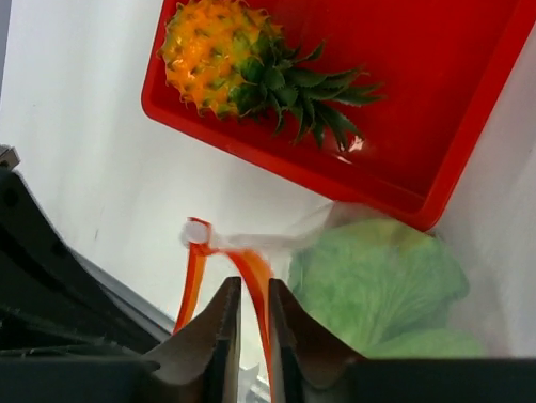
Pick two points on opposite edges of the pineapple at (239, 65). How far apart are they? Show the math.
Actual size ≈ 16.8 cm
Edge pixels: (167, 29), (348, 120)
Apparent size = √((348 - 167)² + (120 - 29)²) = 203 px
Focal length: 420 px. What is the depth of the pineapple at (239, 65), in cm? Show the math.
Depth = focal length · actual size / apparent size = 420 · 16.8 / 203 = 34.8 cm
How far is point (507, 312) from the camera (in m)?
0.33
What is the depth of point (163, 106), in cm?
39.6
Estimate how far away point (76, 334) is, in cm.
18.9
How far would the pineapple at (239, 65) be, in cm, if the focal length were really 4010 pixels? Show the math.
Depth = focal length · actual size / apparent size = 4010 · 16.8 / 203 = 331.9 cm
